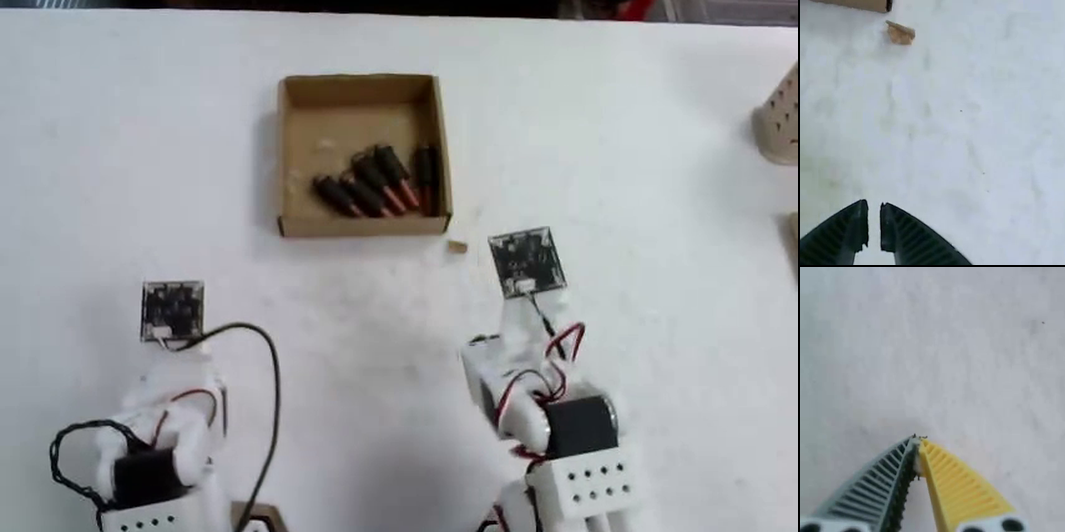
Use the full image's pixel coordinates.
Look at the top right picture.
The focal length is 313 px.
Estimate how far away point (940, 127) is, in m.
0.198
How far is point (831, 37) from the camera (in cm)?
20.7
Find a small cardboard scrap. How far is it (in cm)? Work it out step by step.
Position in the image: (899, 33)
Edges: (887, 30), (913, 39)
Apparent size = √((913 − 887)² + (39 − 30)²) = 28 px
True size ≈ 1.8 cm
Depth = focal length × true size ÷ apparent size = 313 × 1.8 ÷ 28 = 20.1 cm
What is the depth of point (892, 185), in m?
0.192
